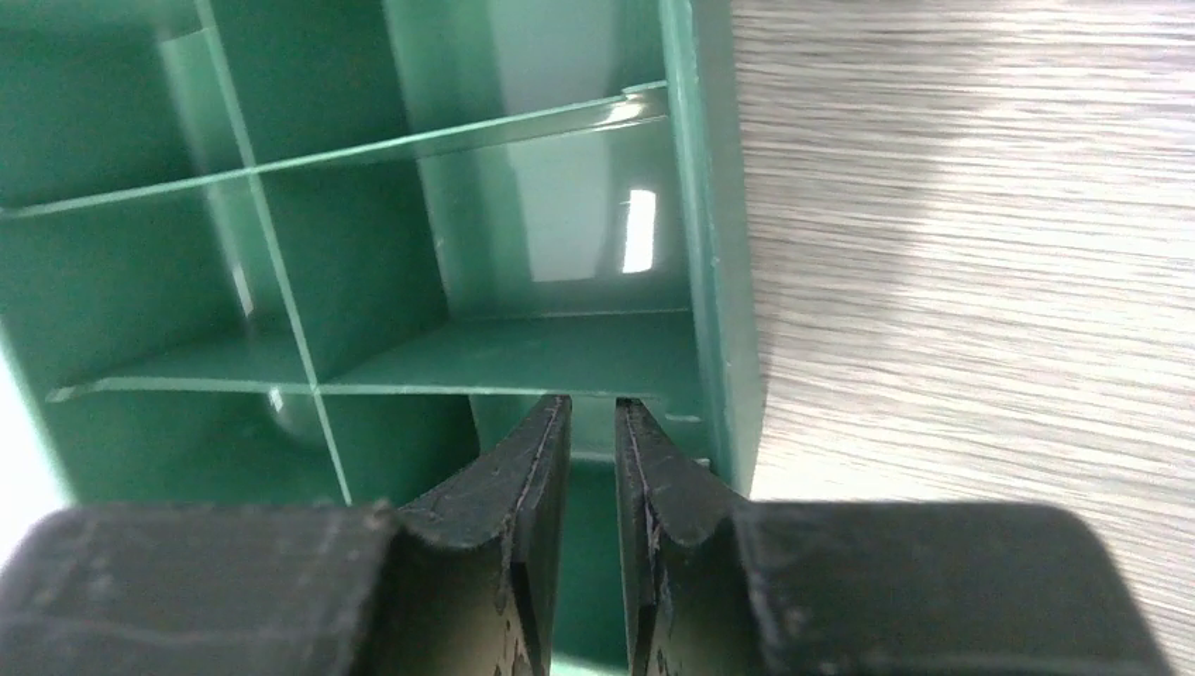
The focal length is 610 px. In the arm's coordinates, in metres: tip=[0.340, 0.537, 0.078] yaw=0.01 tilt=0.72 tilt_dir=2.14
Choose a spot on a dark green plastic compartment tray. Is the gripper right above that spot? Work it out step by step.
Dark green plastic compartment tray: at (375, 221)
Where the gripper would land: (588, 408)
Gap right in the picture: about -0.086 m
Gap up in the picture: about 0.040 m
Picture right, in the arm's axes = (cos(yaw), sin(yaw)) = (cos(0.01), sin(0.01)) = (1.000, 0.010)
Picture up, in the arm's axes = (-sin(yaw), cos(yaw)) = (-0.010, 1.000)
Move = gap right * picture right + gap up * picture up = -0.086 * (1.000, 0.010) + 0.040 * (-0.010, 1.000) = (-0.086, 0.039) m
Target = tip + move = (0.340, 0.537) + (-0.086, 0.039) = (0.254, 0.576) m
Distance to move = sqrt((-0.086)^2 + 0.039^2) = 0.094 m
Lined up (within 0.02 m)? 0.094 >= 0.02, so no
